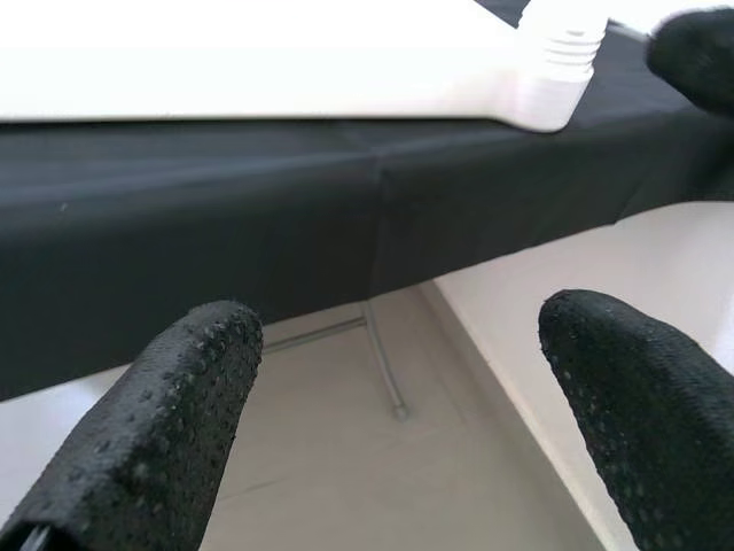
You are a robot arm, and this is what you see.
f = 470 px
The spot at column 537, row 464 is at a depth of 82.1 cm.
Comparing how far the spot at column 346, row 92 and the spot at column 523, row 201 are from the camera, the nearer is the spot at column 346, row 92.
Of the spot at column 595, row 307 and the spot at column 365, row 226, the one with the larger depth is the spot at column 365, row 226.
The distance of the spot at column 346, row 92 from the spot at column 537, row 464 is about 77.1 cm.
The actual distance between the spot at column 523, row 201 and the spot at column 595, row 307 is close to 26.8 cm.
